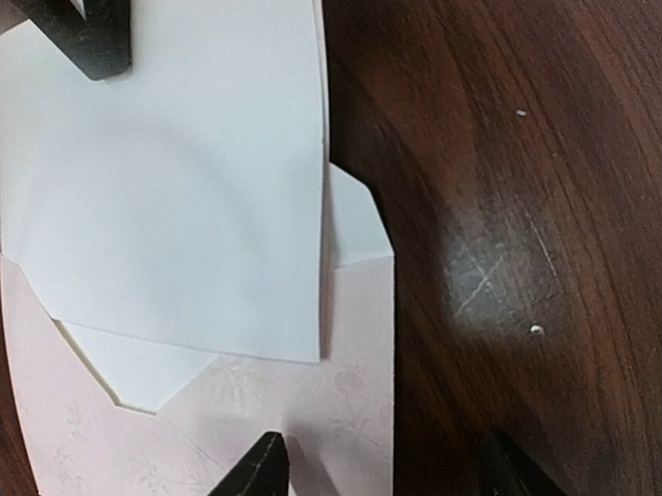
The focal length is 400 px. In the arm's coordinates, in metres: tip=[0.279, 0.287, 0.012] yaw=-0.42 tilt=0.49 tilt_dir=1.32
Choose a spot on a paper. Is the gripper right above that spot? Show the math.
Paper: pixel (162, 185)
Spot straight below the gripper: (384, 446)
Gap right in the image: about -0.061 m
Gap up in the image: about 0.072 m
Image right, in the arm's axes = (cos(yaw), sin(yaw)) = (cos(-0.42), sin(-0.42)) = (0.913, -0.408)
Image up, in the arm's axes = (-sin(yaw), cos(yaw)) = (0.408, 0.913)
Move = gap right * image right + gap up * image up = -0.061 * (0.913, -0.408) + 0.072 * (0.408, 0.913) = (-0.026, 0.091) m
Target = tip + move = (0.279, 0.287) + (-0.026, 0.091) = (0.253, 0.378) m
Length of the move = sqrt((-0.026)^2 + 0.091^2) = 0.095 m
Lined up (within 0.02 m)? 0.095 >= 0.02, so no
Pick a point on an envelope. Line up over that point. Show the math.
Envelope: pixel (111, 462)
Spot straight below the gripper: (384, 446)
Gap right in the image: about -0.099 m
Gap up in the image: about -0.022 m
Image right, in the arm's axes = (cos(yaw), sin(yaw)) = (cos(-0.42), sin(-0.42)) = (0.913, -0.408)
Image up, in the arm's axes = (-sin(yaw), cos(yaw)) = (0.408, 0.913)
Move = gap right * image right + gap up * image up = -0.099 * (0.913, -0.408) + (-0.022) * (0.408, 0.913) = (-0.099, 0.020) m
Target = tip + move = (0.279, 0.287) + (-0.099, 0.020) = (0.180, 0.307) m
Length of the move = sqrt((-0.099)^2 + 0.020^2) = 0.101 m
Already lined up (within 0.02 m)? 0.101 >= 0.02, so no
